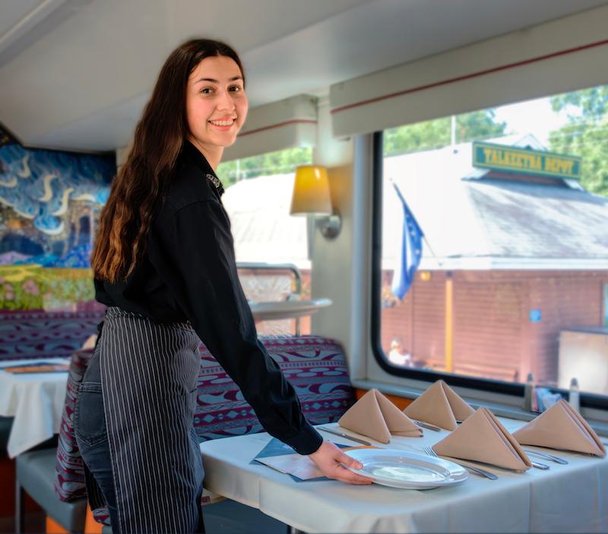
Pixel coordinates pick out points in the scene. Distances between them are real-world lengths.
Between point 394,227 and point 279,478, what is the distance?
7.22ft

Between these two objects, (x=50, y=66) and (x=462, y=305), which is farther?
(x=50, y=66)

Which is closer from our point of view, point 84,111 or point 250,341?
point 250,341

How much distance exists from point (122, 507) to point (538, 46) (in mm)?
2099

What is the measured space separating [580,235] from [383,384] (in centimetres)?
115

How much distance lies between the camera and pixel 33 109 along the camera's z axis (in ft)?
15.3

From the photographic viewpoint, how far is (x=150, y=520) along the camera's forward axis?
1.59 m

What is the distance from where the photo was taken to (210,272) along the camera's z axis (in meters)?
1.49

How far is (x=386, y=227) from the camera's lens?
144 inches

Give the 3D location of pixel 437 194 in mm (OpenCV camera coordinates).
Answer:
(643, -350, 3484)

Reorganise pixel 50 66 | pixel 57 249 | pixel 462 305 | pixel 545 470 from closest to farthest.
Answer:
pixel 545 470 → pixel 462 305 → pixel 50 66 → pixel 57 249

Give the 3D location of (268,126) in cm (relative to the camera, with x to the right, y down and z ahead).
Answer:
(-19, -76, 390)

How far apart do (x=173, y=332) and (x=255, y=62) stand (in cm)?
176

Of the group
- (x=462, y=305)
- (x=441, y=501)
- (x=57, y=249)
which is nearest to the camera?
(x=441, y=501)

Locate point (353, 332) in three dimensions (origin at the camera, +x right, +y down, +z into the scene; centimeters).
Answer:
(25, 33, 361)

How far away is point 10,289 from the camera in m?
5.02

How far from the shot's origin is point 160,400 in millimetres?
1592

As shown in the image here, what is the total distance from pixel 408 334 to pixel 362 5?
1747 millimetres

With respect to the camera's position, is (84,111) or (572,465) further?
(84,111)

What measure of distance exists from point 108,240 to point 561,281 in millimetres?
1985

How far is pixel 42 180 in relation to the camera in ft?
17.1

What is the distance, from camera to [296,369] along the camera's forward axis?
3174mm

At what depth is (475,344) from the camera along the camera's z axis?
10.8 feet
